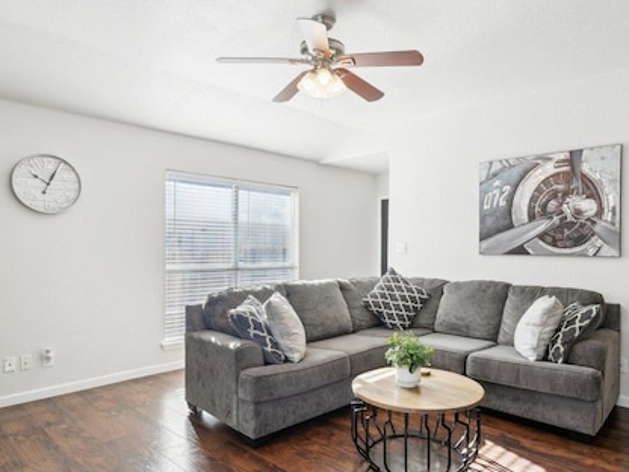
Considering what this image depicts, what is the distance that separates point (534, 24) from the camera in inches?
103

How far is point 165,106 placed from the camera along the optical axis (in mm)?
4029

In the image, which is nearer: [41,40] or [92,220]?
[41,40]

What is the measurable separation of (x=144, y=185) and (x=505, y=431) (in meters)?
3.80

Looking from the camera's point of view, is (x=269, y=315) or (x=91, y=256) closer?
(x=269, y=315)

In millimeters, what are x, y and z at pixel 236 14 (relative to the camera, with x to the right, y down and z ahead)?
(-445, -1295, 2616)

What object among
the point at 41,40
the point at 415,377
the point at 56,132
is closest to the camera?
the point at 415,377

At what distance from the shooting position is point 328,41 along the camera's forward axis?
96.8 inches

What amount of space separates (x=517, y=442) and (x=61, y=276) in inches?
149

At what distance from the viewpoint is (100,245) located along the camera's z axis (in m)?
4.08

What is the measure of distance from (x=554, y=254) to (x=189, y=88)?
11.2 ft

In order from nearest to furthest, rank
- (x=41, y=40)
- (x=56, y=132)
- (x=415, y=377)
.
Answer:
(x=415, y=377)
(x=41, y=40)
(x=56, y=132)

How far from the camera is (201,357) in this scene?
3.10 m

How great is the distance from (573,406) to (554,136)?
7.21 feet

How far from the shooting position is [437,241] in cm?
439

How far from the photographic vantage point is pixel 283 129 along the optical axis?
4807mm

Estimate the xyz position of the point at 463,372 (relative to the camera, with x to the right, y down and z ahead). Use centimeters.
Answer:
(113, 103, 315)

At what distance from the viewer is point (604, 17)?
8.18ft

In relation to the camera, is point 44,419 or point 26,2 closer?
point 26,2

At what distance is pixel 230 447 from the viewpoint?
2.70 meters

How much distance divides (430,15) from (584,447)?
2798 mm

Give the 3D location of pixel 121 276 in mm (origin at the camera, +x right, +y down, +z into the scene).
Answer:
(-1795, 383, 4203)

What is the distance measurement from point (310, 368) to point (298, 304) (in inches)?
32.8
